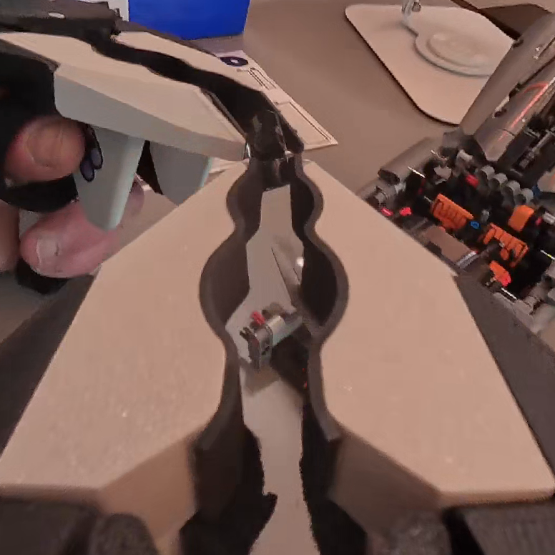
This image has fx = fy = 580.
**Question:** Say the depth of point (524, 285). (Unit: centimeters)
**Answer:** I'd say 31.4 centimeters.

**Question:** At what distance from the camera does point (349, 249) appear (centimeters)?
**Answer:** 10.0 centimeters, roughly.

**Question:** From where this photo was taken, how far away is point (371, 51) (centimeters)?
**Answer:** It's 53.0 centimeters away.

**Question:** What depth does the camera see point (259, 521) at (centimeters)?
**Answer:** 23.6 centimeters or so.

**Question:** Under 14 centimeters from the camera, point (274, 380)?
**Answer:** no

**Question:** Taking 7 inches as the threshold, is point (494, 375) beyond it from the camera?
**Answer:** no

